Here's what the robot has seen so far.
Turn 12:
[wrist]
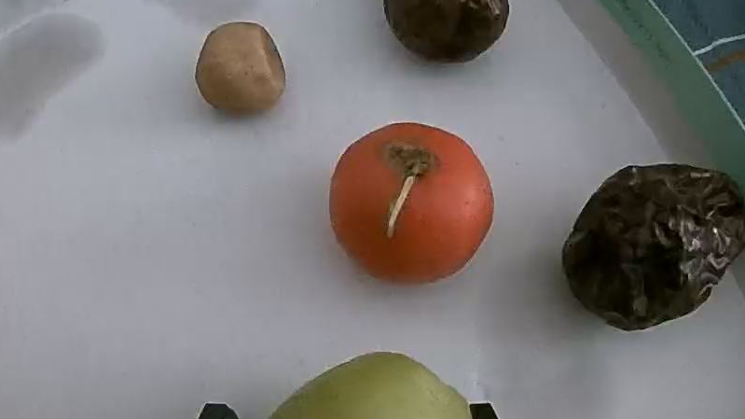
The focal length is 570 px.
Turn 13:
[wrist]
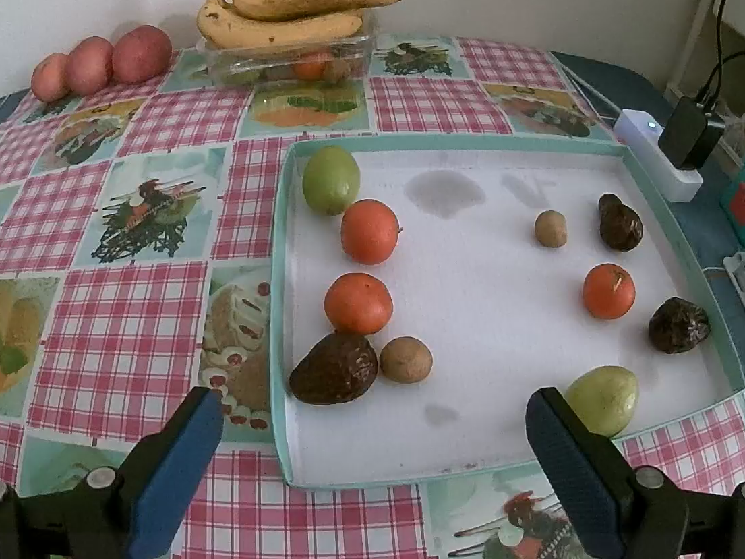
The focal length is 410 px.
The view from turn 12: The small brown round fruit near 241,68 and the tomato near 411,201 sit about 60 mm from each other.
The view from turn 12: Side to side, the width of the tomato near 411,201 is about 35 mm.
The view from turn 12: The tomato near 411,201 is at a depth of 111 mm.
